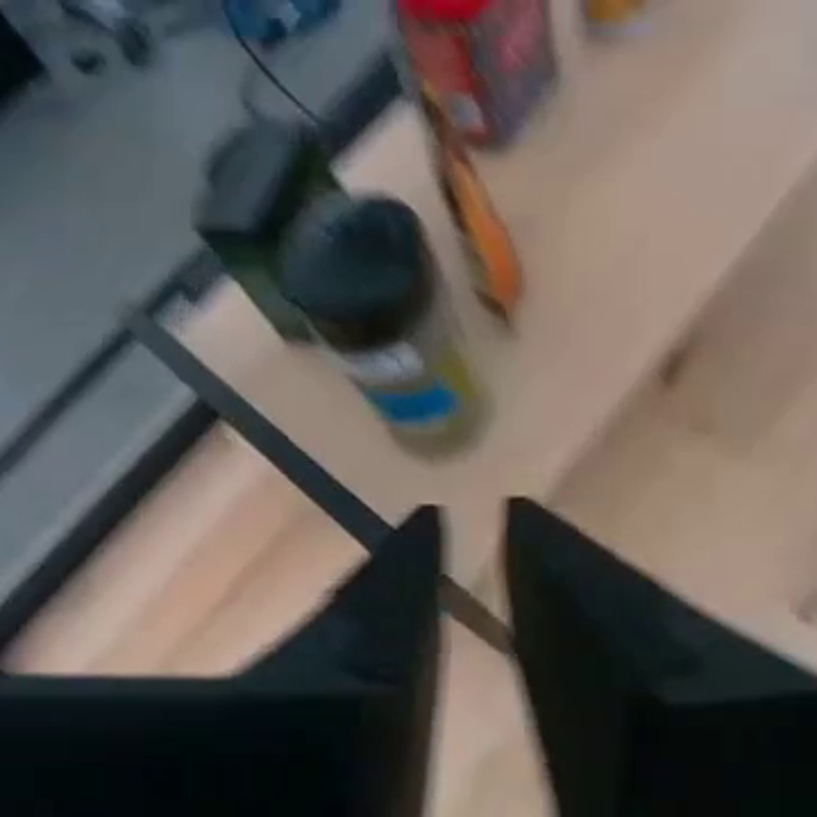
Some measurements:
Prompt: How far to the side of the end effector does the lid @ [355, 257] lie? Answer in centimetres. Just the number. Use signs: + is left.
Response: 2.4

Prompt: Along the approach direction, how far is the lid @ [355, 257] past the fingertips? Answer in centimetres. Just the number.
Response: 11.9

